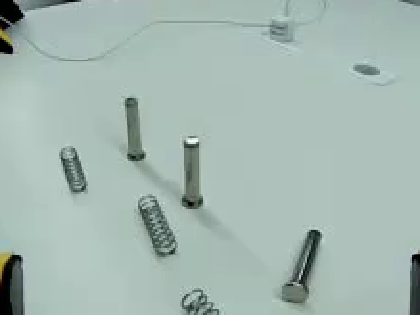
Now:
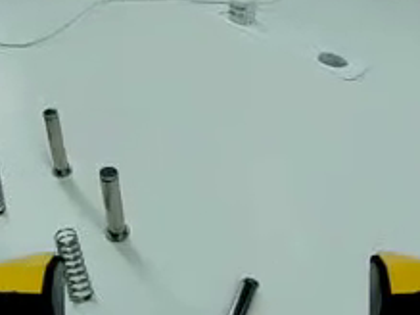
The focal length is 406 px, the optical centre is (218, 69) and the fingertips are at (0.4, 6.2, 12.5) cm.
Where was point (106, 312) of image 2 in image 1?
[188, 261]
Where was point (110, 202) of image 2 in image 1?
[191, 172]
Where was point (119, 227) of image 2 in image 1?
[196, 196]
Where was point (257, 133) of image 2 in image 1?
[307, 127]
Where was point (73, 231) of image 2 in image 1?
[155, 198]
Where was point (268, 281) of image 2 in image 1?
[327, 236]
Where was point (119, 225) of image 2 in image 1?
[196, 195]
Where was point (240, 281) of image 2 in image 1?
[307, 233]
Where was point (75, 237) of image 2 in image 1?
[157, 203]
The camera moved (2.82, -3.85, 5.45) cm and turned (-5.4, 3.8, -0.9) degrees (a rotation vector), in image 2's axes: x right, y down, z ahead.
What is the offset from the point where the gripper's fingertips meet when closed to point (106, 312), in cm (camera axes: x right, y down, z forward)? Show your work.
Same point in image 1: (188, 261)
Lens distortion: too large to triangulate
Depth by eye: about 20.0 cm
Right of the camera: about -6.5 cm
Down from the camera: about 14.2 cm
From the fingertips = (right, down, depth) - fingertips = (-6.5, 14.2, 20.0) - (0.4, 6.2, 12.5) = (-6.9, 8.0, 7.5) cm
Between the fingers? no
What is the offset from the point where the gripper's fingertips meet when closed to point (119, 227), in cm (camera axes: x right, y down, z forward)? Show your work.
Same point in image 1: (196, 196)
Lens distortion: too large to triangulate
Depth by eye: about 24.9 cm
Right of the camera: about -6.5 cm
Down from the camera: about 10.5 cm
From the fingertips = (right, down, depth) - fingertips = (-6.5, 10.5, 24.9) - (0.4, 6.2, 12.5) = (-6.9, 4.3, 12.4) cm
Between the fingers? no
